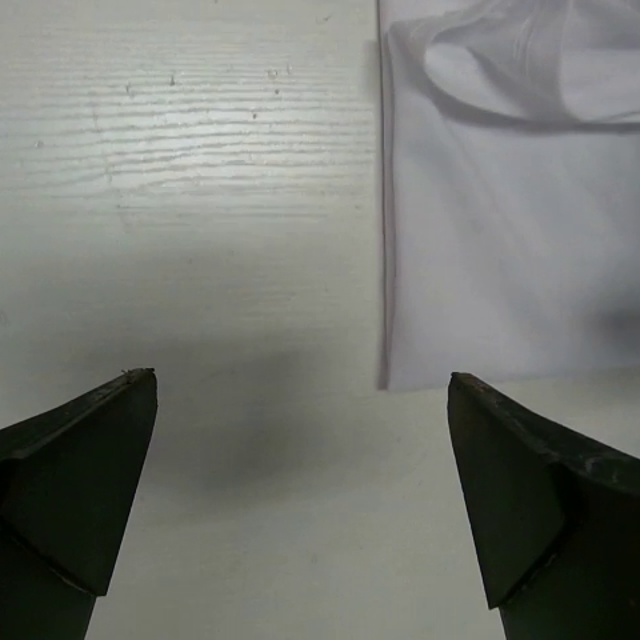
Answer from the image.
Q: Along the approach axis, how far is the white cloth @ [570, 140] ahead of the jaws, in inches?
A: 6
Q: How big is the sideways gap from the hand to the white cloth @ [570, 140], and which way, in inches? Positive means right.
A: +5
